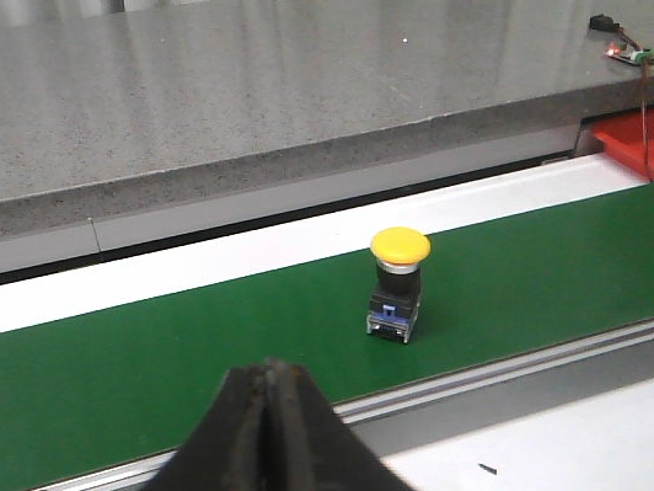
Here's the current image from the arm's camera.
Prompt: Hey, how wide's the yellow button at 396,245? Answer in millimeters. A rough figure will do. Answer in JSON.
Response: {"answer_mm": 37}

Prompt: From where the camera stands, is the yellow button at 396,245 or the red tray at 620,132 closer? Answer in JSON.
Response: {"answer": "yellow button"}

